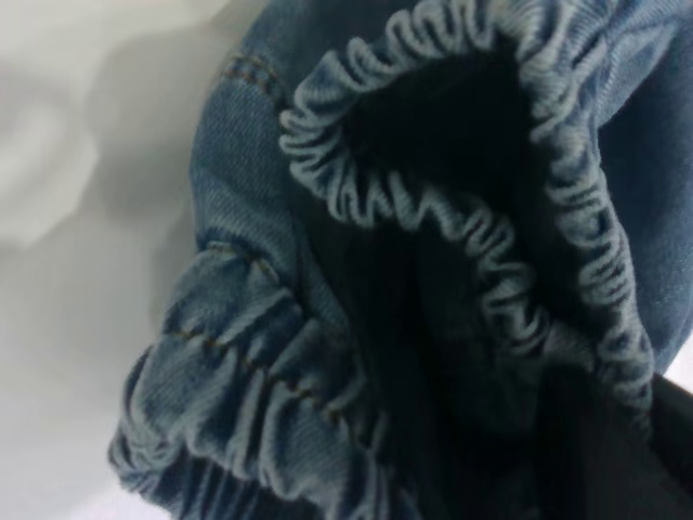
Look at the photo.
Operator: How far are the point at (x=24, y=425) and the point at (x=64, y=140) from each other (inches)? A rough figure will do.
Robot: Approximately 3 in.
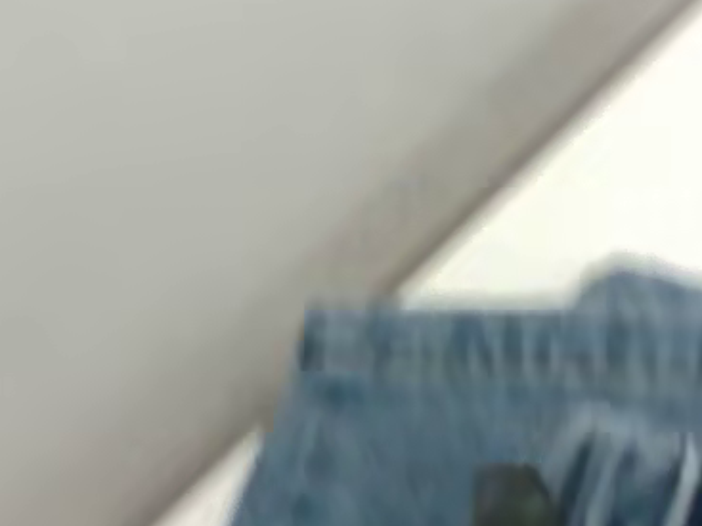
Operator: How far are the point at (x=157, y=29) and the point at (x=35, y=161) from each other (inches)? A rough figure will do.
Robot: Approximately 2 in.
